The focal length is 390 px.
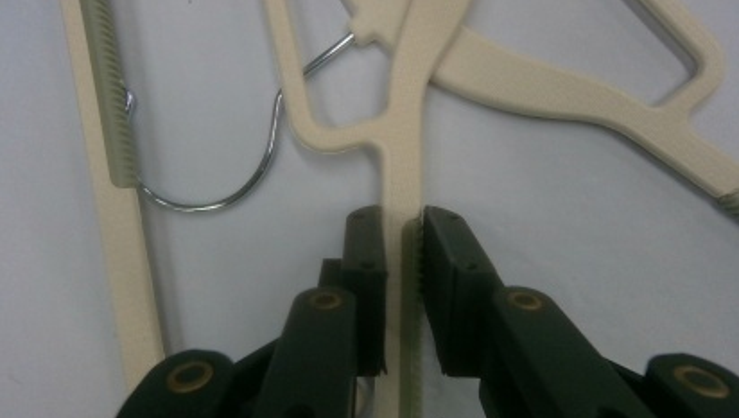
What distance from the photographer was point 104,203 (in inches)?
3.58

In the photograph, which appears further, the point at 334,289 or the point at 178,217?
the point at 178,217

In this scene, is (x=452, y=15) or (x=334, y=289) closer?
(x=334, y=289)

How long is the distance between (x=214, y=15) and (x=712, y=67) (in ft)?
0.483

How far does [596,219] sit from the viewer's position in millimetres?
110

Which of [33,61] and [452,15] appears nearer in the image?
[452,15]

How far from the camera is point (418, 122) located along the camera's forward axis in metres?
0.093

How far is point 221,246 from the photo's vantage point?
0.113 metres

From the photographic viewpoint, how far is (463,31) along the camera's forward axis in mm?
104

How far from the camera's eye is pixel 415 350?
88 mm

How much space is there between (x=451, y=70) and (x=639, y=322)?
0.086 metres

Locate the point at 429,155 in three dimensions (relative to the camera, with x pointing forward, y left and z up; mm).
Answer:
(113, -17, 16)

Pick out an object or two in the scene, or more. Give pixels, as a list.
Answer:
- beige hanger (408, 131)

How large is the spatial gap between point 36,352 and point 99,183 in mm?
62

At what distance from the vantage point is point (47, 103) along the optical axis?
119 mm

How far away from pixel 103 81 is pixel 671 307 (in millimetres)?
160

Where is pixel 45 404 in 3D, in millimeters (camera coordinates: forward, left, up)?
(111, 94, -57)

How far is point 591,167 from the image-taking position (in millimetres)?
112
